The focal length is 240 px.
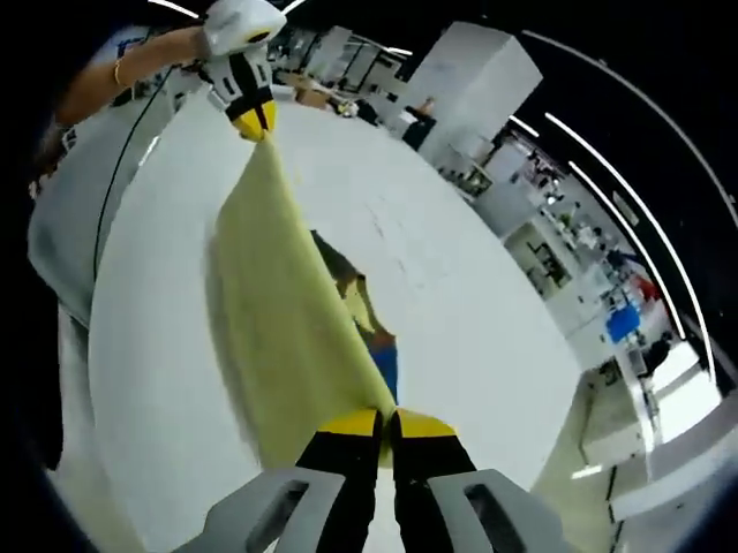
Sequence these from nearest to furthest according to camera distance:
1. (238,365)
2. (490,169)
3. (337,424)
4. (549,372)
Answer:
(337,424)
(238,365)
(549,372)
(490,169)

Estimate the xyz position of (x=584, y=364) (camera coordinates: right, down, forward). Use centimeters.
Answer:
(179.7, 60.7, 156.5)

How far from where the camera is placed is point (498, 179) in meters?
2.011

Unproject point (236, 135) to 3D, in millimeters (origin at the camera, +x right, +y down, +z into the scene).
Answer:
(-433, -482, 517)

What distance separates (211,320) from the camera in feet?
0.821

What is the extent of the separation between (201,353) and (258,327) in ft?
0.391

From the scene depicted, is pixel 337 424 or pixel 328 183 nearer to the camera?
pixel 337 424

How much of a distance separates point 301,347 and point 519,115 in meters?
7.458

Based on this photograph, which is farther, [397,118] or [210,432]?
[397,118]

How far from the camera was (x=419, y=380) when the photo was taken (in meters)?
0.348

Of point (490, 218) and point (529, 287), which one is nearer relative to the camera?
point (529, 287)

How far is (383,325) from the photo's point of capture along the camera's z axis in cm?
37.9

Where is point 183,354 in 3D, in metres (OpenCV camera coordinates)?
(-0.229, 0.067, 0.209)

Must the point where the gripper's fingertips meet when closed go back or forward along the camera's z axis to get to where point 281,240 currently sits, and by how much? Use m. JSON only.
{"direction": "forward", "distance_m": 0.039}

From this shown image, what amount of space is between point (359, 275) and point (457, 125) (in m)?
2.874

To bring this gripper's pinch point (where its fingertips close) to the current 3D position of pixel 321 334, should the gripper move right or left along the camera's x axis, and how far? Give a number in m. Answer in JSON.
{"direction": "left", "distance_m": 0.046}

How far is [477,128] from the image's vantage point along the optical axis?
7.881ft

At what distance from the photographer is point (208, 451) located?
16.7 cm

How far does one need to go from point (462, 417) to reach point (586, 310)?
6.619ft

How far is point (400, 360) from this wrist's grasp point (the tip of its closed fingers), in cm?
23.2

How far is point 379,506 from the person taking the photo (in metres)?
0.210

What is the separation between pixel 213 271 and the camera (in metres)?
0.287

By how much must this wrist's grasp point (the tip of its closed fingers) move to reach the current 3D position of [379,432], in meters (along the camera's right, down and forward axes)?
(-0.012, 0.003, -0.035)

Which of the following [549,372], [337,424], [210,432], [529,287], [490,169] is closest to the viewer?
[337,424]

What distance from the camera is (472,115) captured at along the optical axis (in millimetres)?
2198

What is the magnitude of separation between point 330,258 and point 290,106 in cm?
103.1

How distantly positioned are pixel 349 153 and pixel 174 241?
0.648 m
